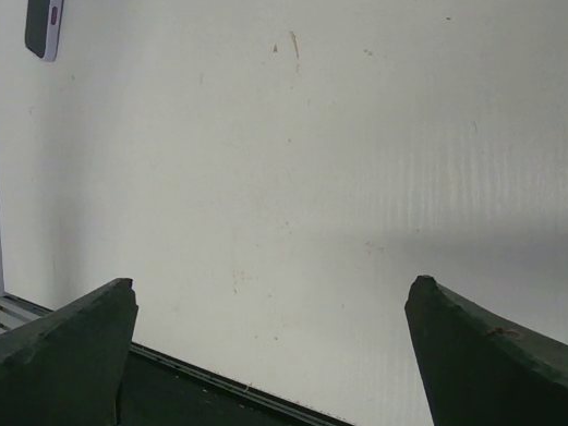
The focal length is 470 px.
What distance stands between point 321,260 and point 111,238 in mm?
270

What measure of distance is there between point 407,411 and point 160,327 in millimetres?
243

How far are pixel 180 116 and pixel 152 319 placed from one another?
186mm

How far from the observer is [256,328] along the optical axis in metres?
0.33

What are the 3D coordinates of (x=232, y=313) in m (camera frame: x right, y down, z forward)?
(-0.039, 0.075, 0.349)

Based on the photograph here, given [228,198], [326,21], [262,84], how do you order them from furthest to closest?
[228,198] → [262,84] → [326,21]

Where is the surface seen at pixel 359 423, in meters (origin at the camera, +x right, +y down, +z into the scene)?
(0.044, 0.125, 0.274)

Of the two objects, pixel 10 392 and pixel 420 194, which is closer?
pixel 10 392

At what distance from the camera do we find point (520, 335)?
0.10 metres

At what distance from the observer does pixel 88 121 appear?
19.48 inches

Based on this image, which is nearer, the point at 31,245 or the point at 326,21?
the point at 326,21

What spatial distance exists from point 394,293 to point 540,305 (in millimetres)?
73

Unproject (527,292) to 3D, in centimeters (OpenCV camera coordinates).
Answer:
(10.9, 3.6, 21.0)

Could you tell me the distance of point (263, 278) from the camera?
0.33m

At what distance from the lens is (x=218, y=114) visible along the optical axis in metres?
0.35

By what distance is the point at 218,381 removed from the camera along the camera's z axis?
36.5 centimetres

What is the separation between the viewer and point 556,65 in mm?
200

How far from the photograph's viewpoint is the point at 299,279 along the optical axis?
0.993 ft

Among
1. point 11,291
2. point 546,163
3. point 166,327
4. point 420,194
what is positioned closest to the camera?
point 546,163

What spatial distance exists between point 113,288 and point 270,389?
0.734 feet

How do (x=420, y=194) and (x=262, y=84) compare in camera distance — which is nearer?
(x=420, y=194)

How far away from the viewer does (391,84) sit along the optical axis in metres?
0.25
